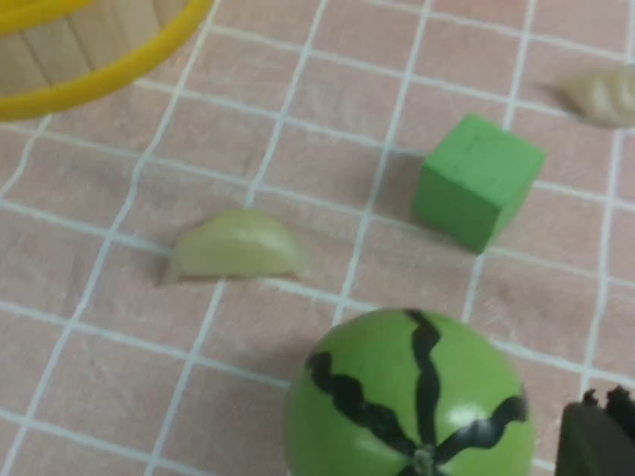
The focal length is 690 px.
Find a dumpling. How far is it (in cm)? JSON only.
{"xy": [622, 96], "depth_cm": 29.7}
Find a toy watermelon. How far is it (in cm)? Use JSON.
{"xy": [412, 433], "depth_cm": 18.0}
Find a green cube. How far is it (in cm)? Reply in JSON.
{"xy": [479, 170], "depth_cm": 25.8}
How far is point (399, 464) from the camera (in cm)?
17.9
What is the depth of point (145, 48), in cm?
30.2
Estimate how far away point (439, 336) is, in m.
0.199
